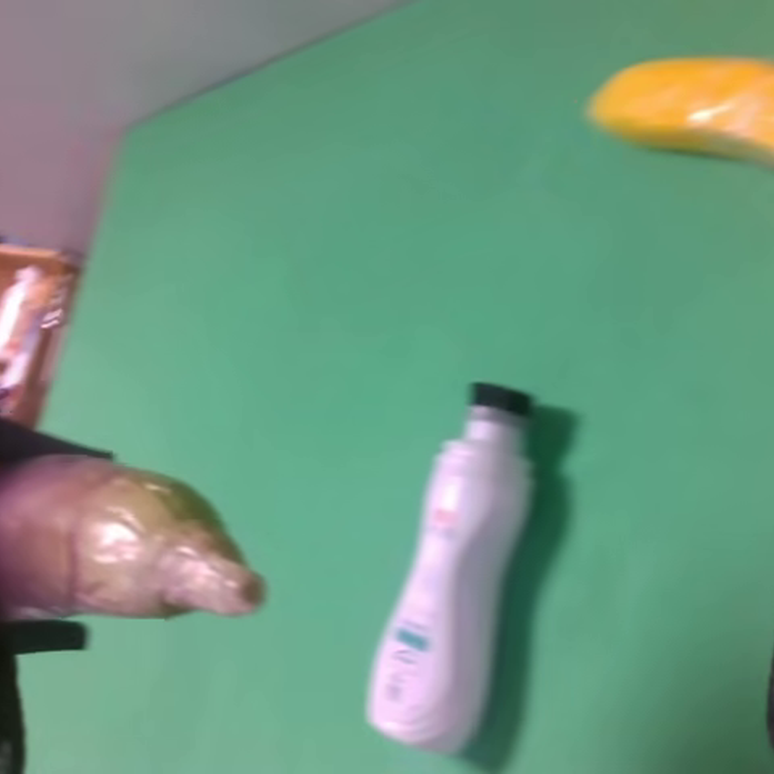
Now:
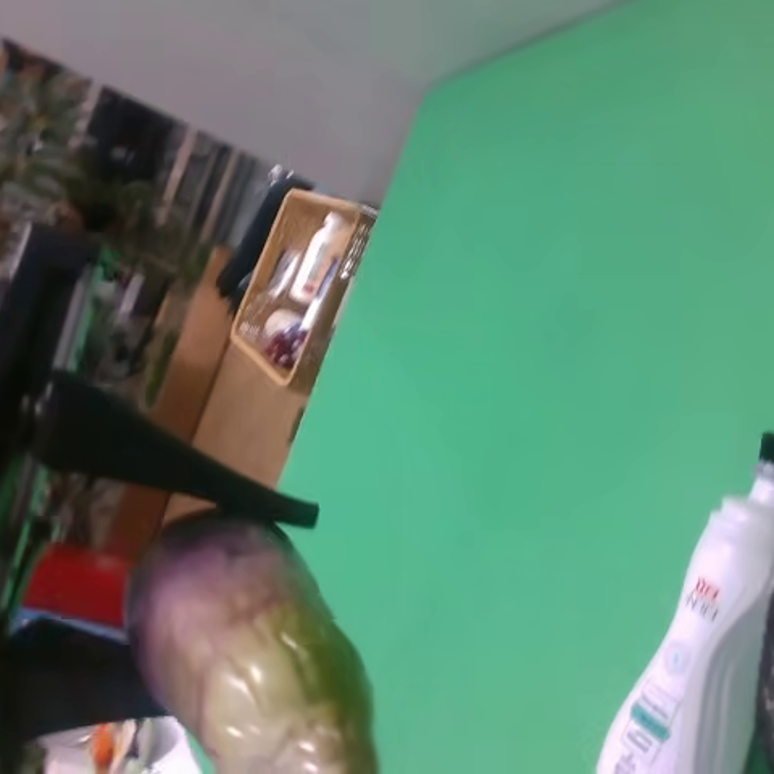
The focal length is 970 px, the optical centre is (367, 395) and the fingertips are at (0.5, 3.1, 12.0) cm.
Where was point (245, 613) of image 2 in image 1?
[99, 481]
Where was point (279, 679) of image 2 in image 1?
[149, 509]
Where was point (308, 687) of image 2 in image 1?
[176, 510]
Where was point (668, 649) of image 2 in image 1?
[421, 573]
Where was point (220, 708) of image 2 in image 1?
[96, 546]
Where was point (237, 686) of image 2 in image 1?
[110, 525]
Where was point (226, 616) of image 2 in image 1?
[82, 487]
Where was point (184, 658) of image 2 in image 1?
[47, 529]
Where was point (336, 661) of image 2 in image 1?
[191, 496]
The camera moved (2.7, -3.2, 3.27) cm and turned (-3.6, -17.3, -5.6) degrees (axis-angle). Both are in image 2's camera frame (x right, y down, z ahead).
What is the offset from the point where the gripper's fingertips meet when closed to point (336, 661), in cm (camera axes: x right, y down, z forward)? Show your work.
Same point in image 1: (191, 496)
Lens distortion: small
Corrected for the turn = (191, 496) rotated by (3.6, 17.3, 5.6) degrees = (480, 431)
Shift in y = 431 − 661 = -230 px
Pixels from centre = 431 − 395 = 36 px
Depth = (focal length × move down − pixels from centre × move ahead) / shift = (970 × (-3.2) − 36 × 3.27) / (-230) = (-3104 − 117.72) / (-230) = -3221.72 / (-230) = 14.0 cm
Right of the camera = (x − centre x) × depth / focal length = (336 − 367) × 14.0 / 970 = -0.4 cm
Down from the camera = (y − centre y) × depth / focal length = (661 − 395) × 14.0 / 970 = 3.8 cm
Offset = (right, down, depth) − fingertips = (-0.4, 3.8, 14.0) − (0.5, 3.1, 12.0) = (-0.9, 0.7, 2.0) cm
If I closed now, would that point be between the fingertips? no
